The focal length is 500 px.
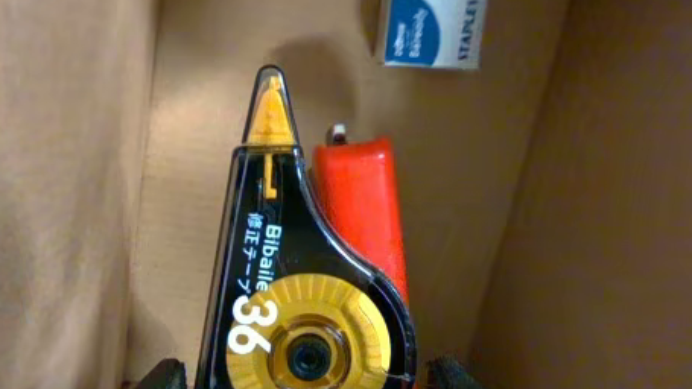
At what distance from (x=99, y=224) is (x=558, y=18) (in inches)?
6.08

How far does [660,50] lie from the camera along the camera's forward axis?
13.1 centimetres

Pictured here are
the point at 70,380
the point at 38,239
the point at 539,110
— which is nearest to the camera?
the point at 38,239

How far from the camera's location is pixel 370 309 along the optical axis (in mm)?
85

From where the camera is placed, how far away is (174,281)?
0.558 ft

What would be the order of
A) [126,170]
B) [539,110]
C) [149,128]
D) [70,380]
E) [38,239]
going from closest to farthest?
[38,239] → [70,380] → [126,170] → [149,128] → [539,110]

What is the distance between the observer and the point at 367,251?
0.143 meters

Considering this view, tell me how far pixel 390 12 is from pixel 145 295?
0.124 meters

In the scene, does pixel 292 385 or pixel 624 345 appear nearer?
pixel 292 385

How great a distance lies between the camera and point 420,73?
166mm

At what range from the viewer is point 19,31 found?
64 mm

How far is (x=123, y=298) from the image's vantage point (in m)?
0.155

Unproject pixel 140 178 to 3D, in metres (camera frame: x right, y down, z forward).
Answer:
(-0.067, -0.005, 0.156)

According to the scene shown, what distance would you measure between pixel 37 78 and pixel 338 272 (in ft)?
0.185

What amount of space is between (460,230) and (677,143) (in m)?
0.077

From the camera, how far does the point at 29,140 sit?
2.80 inches

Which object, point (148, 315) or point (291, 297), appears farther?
point (148, 315)

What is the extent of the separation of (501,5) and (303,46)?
0.066 meters

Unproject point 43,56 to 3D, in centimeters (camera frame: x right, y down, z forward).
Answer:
(-4.6, -2.1, 7.2)

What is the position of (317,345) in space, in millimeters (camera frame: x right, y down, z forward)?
(-5, 26, 84)

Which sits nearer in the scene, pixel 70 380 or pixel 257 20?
pixel 70 380

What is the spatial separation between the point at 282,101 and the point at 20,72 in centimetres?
3.9

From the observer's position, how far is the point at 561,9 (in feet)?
0.552
